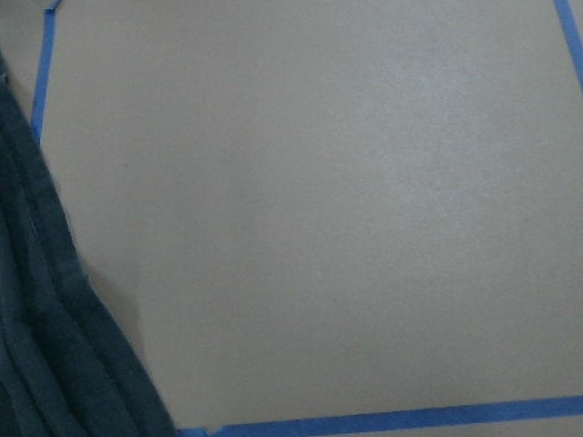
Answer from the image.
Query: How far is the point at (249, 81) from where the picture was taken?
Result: 41.0 cm
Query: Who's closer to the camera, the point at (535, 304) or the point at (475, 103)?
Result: the point at (535, 304)
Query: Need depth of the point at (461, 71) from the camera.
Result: 38.8 cm
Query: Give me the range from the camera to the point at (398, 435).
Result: 30.0 cm
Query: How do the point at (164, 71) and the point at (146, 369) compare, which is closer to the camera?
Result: the point at (146, 369)
